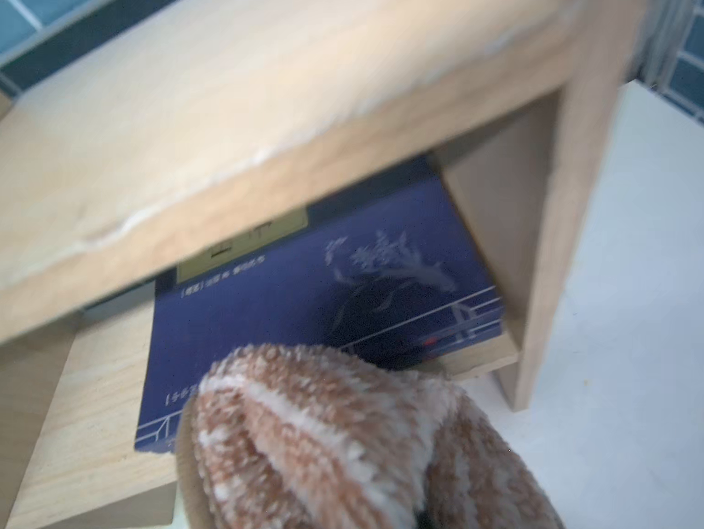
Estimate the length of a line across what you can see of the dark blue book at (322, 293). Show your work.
Real span ≈ 18.7 cm
Edge pixels: (149, 355), (472, 241)
Span in the image = √((472 - 149)² + (355 - 241)²) = 343 px
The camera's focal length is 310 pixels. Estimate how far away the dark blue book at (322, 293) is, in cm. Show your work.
Depth = focal length · real span / span in the image = 310 · 18.7 / 343 = 16.9 cm
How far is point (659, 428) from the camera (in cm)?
21.5
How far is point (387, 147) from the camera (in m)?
0.053
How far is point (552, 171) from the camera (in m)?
0.065
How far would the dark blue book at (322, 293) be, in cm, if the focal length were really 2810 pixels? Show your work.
Depth = focal length · real span / span in the image = 2810 · 18.7 / 343 = 153.2 cm
